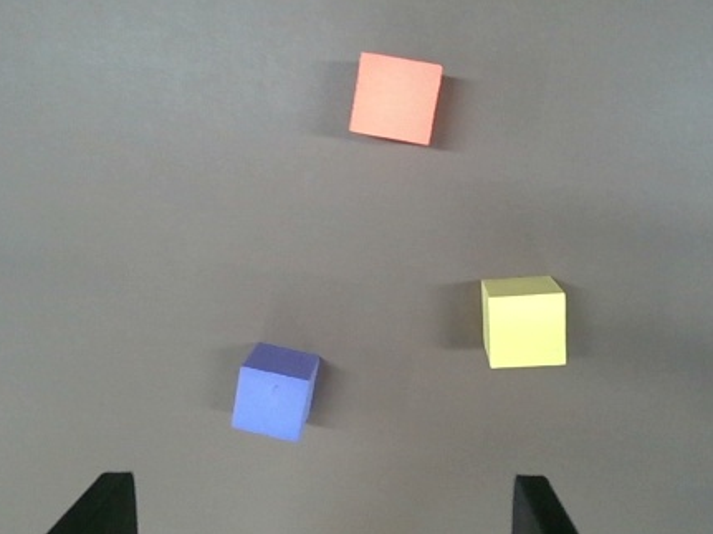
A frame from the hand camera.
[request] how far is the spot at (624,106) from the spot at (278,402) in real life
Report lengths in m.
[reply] Just about 0.383 m.
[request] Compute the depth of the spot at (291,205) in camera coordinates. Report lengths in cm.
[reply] Looks like 57.3 cm.
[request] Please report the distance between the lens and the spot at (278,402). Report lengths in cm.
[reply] Close to 55.1 cm.
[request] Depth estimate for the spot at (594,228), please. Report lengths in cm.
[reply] The depth is 55.1 cm.
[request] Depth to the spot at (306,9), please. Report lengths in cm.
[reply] The depth is 53.6 cm.
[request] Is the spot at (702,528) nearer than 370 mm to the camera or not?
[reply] no
